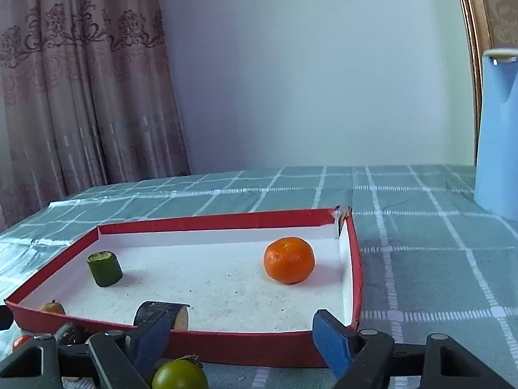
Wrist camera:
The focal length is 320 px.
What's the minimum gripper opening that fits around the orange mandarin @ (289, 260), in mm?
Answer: 46 mm
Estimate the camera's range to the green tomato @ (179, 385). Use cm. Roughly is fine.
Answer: 16 cm
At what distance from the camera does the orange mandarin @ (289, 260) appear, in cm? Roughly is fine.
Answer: 27 cm
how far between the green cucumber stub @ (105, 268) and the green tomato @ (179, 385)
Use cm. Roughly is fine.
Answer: 20 cm
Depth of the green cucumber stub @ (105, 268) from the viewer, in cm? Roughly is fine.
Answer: 32 cm
